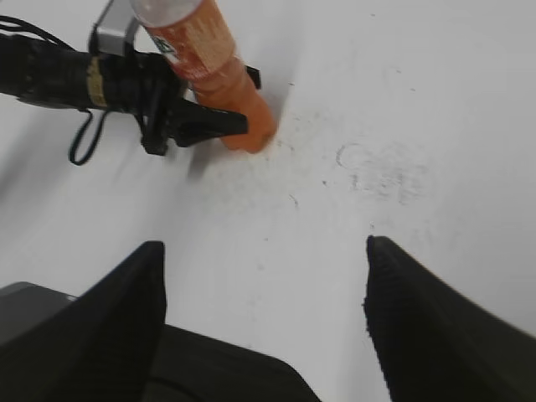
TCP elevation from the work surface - 22.6 cm
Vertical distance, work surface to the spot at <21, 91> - 12.2 cm
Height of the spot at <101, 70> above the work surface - 11.4 cm
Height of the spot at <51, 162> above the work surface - 0.0 cm
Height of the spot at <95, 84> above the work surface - 10.8 cm
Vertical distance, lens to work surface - 33.7 cm
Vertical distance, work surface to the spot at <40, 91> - 11.6 cm
